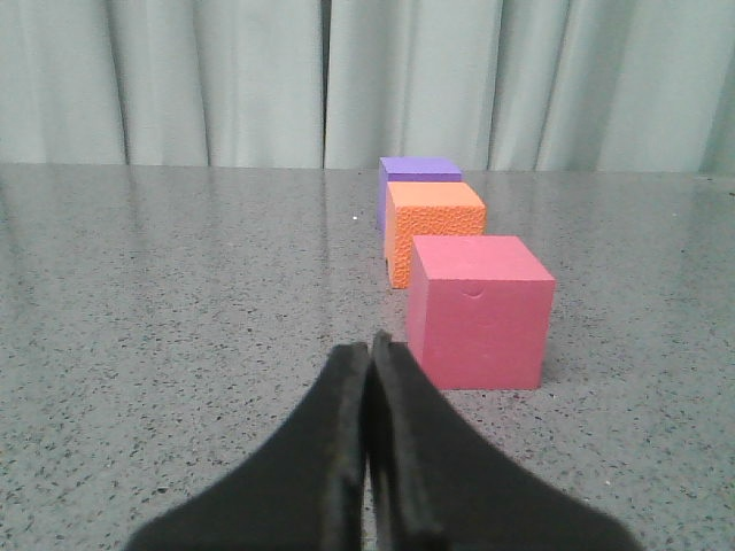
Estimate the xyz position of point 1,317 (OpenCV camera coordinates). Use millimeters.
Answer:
(-216, 40, 334)

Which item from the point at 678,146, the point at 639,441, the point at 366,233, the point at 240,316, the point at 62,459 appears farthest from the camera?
the point at 678,146

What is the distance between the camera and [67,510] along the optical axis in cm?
20.3

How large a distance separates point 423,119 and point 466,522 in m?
0.671

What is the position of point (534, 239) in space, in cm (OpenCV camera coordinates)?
(14.5, -0.9, 49.1)

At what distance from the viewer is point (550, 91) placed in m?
0.709

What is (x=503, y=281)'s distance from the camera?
10.15 inches

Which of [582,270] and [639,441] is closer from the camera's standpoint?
[639,441]

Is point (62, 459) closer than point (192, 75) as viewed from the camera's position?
Yes

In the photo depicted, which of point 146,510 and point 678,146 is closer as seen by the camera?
point 146,510

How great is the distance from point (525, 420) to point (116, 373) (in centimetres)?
20.0

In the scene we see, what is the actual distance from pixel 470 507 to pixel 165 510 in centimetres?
17.6

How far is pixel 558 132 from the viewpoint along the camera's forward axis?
2.367 feet

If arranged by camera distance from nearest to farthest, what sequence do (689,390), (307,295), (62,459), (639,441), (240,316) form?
(62,459), (639,441), (689,390), (240,316), (307,295)

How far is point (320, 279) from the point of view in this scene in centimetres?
39.8

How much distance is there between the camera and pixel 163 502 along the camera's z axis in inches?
8.17

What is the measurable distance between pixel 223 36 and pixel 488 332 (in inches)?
20.79

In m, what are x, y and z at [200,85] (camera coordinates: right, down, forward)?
(-0.199, -0.194, 0.669)

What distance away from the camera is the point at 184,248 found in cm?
44.7

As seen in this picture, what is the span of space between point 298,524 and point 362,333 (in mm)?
268

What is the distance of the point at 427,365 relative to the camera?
0.900ft

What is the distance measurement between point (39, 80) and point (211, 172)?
21.2 cm

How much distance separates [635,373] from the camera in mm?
296
